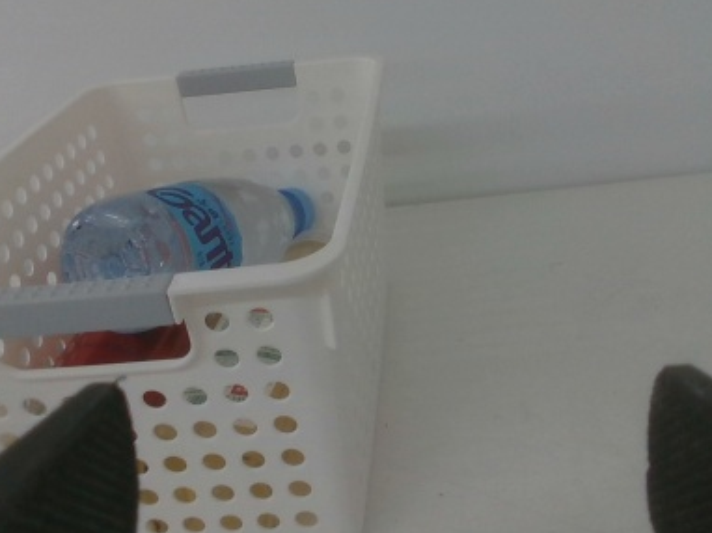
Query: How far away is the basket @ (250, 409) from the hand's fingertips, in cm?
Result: 18.6 centimetres
